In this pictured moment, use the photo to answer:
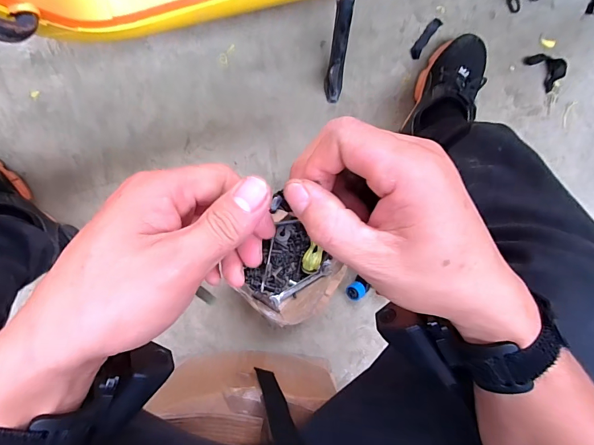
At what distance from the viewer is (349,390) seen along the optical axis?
0.402 m

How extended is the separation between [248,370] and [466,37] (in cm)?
66.7

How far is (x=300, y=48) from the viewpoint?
0.672 metres

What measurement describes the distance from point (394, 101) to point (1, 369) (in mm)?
691

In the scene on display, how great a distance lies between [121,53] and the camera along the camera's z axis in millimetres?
640

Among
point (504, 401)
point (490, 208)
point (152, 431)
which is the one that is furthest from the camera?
point (490, 208)

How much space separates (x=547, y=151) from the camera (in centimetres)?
73.5

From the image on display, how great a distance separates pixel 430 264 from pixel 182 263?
0.364ft

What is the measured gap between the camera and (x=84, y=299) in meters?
0.144

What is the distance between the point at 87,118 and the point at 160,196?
1.898 ft

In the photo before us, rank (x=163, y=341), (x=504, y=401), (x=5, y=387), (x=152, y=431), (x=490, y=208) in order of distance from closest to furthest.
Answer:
(x=5, y=387)
(x=504, y=401)
(x=152, y=431)
(x=490, y=208)
(x=163, y=341)

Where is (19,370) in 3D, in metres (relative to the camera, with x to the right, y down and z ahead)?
(-0.114, 0.061, 0.144)

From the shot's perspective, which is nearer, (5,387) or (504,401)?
(5,387)

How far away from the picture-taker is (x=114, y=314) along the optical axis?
0.144 metres

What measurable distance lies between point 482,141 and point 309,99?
318 millimetres

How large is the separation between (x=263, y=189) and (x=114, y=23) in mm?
378

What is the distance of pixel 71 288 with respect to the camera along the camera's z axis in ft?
0.478

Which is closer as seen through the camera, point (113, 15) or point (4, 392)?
point (4, 392)

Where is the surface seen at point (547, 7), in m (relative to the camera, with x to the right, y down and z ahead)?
(0.481, -0.410, 0.729)

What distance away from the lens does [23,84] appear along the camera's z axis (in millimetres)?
628

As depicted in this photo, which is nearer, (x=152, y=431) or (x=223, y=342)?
(x=152, y=431)

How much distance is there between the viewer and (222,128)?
666mm

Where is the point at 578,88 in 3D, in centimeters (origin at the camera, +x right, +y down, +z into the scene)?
(55.0, -25.9, 72.9)
